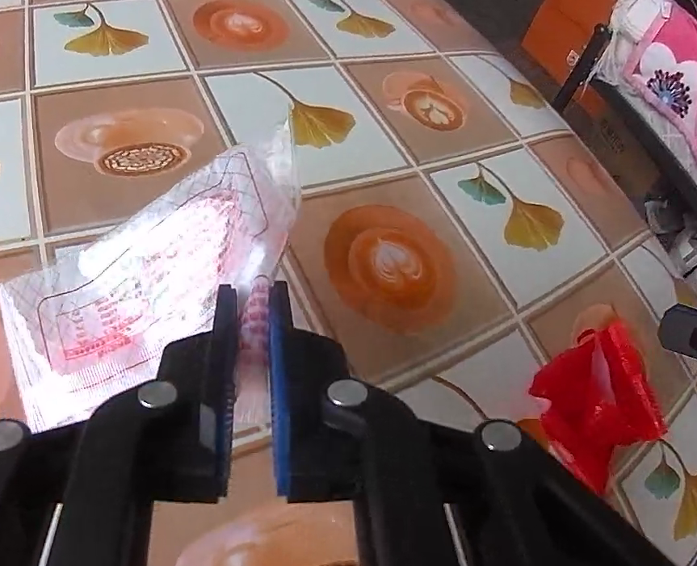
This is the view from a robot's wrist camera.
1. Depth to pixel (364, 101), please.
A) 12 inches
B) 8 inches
A
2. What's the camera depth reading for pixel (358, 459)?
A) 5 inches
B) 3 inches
B
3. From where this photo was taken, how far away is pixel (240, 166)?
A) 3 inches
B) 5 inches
B
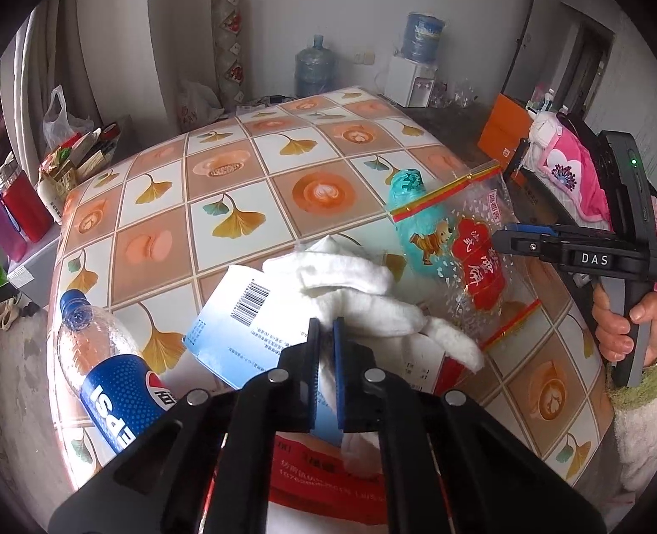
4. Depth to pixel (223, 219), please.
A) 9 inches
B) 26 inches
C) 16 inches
A
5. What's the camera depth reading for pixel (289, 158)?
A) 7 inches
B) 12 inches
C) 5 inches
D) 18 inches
B
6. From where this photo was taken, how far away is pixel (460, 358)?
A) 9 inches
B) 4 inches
B
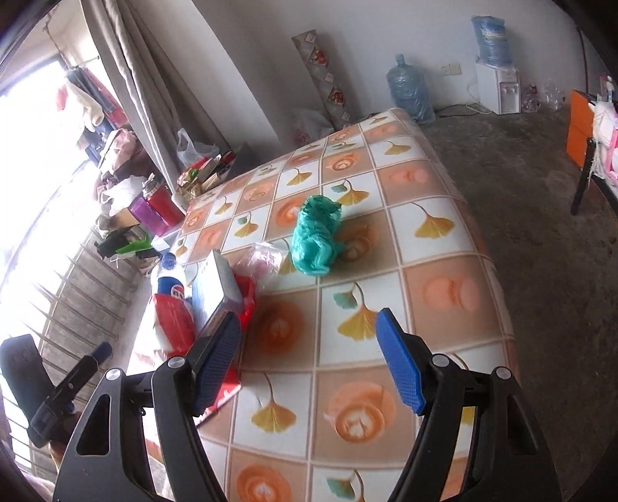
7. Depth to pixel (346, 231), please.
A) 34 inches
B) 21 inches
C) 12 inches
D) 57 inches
C
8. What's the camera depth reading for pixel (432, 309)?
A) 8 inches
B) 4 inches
A
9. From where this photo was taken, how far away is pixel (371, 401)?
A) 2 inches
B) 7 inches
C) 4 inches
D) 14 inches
B
